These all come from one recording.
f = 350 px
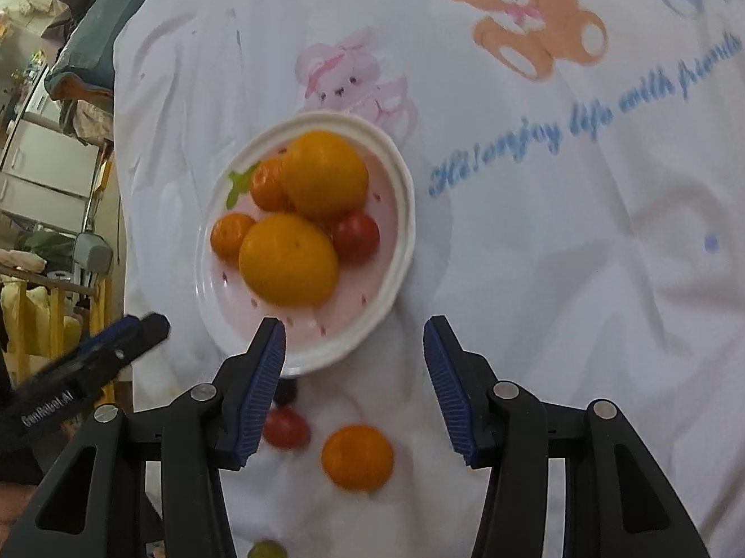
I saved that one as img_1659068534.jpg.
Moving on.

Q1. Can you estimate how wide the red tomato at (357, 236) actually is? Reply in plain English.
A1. The real width of the red tomato at (357, 236) is roughly 1.2in.

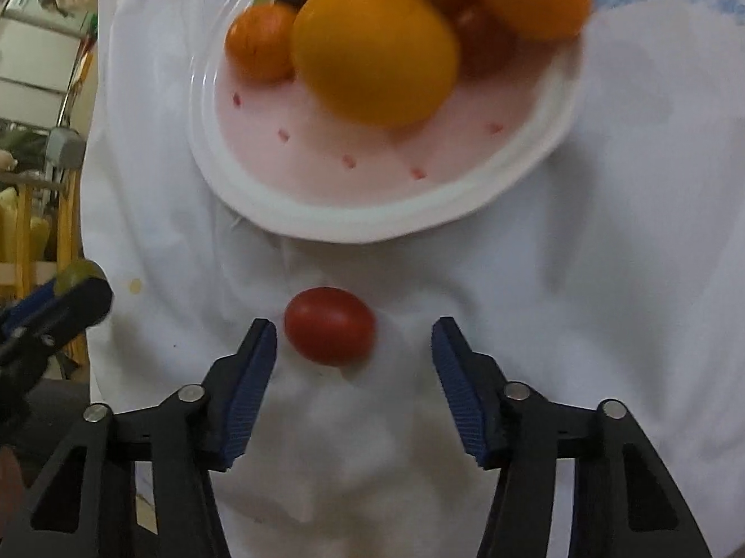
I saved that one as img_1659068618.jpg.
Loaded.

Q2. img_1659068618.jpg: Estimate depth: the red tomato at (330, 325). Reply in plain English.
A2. The photo places the red tomato at (330, 325) at a depth of 5.1in.

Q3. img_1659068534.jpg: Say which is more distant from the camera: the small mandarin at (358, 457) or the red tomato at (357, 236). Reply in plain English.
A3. Of the small mandarin at (358, 457) and the red tomato at (357, 236), the more distant from the viewpoint is the red tomato.

